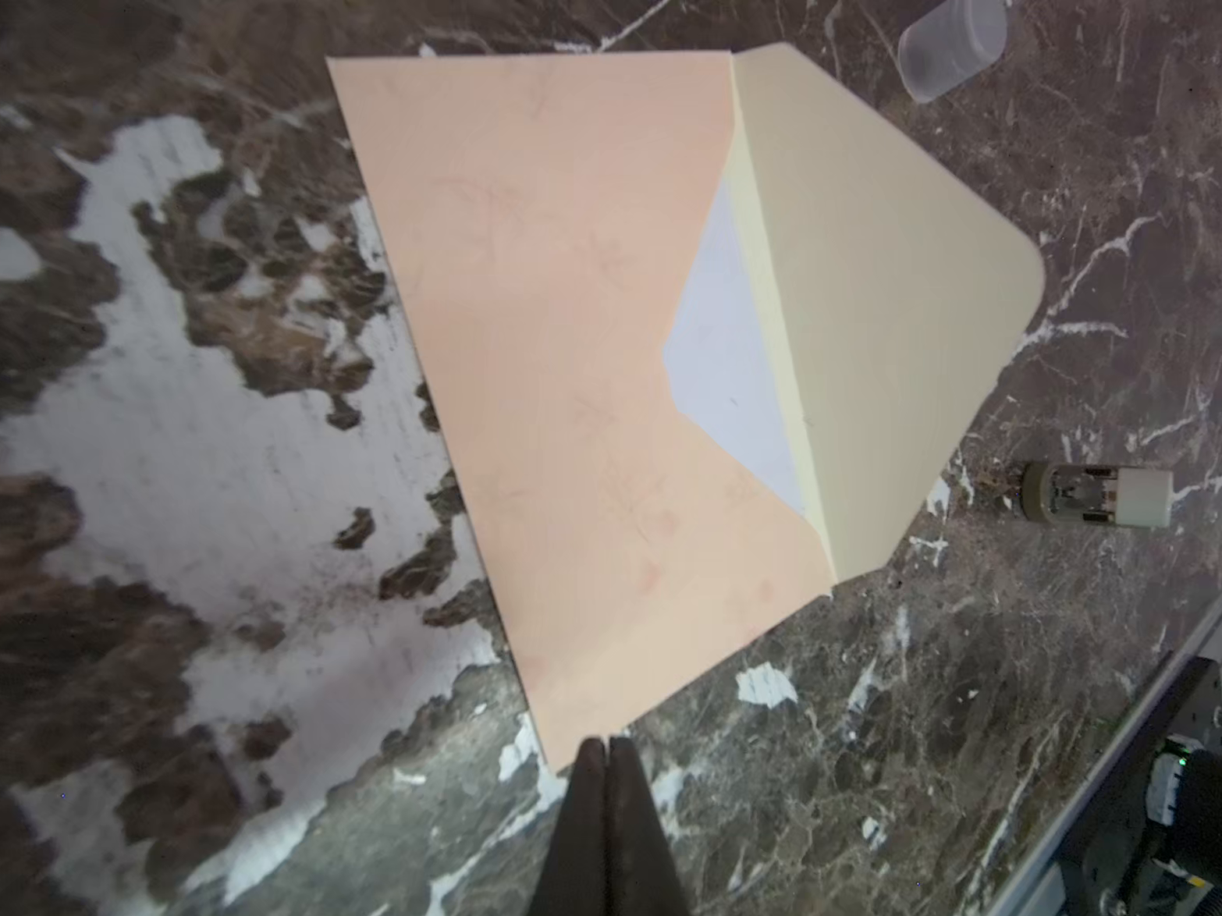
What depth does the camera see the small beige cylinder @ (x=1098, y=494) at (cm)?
About 22.2 cm.
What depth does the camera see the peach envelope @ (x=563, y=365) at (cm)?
About 13.5 cm.
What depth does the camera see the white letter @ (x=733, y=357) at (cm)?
About 15.8 cm.
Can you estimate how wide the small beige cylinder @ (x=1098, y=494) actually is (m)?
Somewhere near 0.024 m.
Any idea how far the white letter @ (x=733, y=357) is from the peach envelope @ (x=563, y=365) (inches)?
Around 2.2 in.
